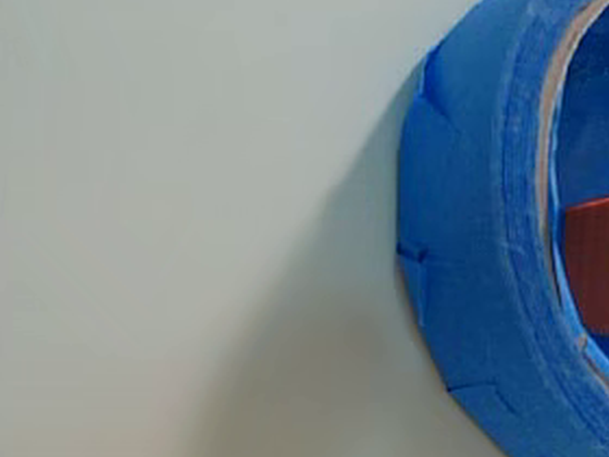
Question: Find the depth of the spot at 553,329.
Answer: Approx. 8.4 inches

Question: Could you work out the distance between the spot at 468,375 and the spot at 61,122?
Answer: Approx. 2.3 inches

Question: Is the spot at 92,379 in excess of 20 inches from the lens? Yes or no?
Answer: No

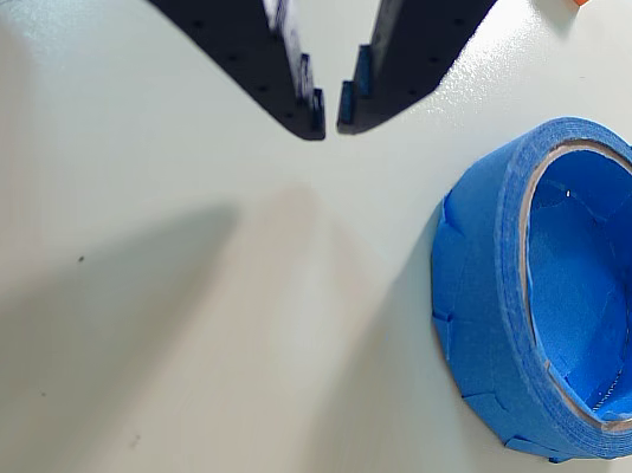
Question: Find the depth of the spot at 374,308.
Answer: Approx. 7.5 inches

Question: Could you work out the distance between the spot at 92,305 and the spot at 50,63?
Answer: Approx. 1.4 inches

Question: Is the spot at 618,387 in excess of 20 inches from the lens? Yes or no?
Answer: No

